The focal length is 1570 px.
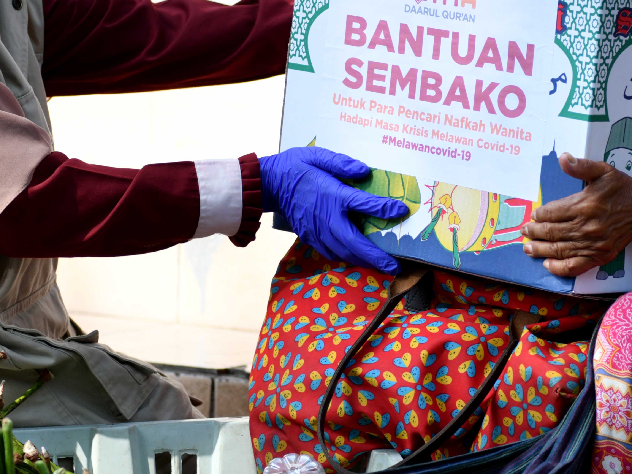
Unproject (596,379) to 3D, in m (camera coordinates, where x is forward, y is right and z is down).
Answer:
(2.49, 0.44, 0.22)

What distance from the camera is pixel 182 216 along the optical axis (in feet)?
8.52

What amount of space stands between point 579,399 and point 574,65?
521mm

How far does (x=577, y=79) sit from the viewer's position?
239 cm

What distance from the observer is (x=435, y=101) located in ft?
8.40

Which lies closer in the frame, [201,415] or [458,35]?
[458,35]

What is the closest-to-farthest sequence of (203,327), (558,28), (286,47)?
(558,28) → (286,47) → (203,327)

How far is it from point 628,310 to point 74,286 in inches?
95.0

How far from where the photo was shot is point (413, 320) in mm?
2665

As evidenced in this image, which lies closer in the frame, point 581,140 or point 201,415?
point 581,140

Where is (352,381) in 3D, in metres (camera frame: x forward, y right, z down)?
(2.64, 0.06, 0.24)

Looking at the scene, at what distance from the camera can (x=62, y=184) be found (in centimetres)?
252

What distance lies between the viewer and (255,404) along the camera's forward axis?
2.78 metres

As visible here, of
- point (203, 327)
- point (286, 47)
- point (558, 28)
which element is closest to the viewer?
point (558, 28)

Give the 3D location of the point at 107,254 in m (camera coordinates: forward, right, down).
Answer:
(2.56, -0.34, 0.03)

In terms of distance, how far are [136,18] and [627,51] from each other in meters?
1.16

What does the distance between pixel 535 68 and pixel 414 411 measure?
0.60 m

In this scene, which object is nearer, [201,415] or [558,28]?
[558,28]

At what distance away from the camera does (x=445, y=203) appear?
2581 millimetres

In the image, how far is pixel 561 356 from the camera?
2.56 m

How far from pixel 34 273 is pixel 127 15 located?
2.05ft

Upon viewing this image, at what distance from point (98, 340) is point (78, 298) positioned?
1.20 m

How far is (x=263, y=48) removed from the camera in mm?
3213
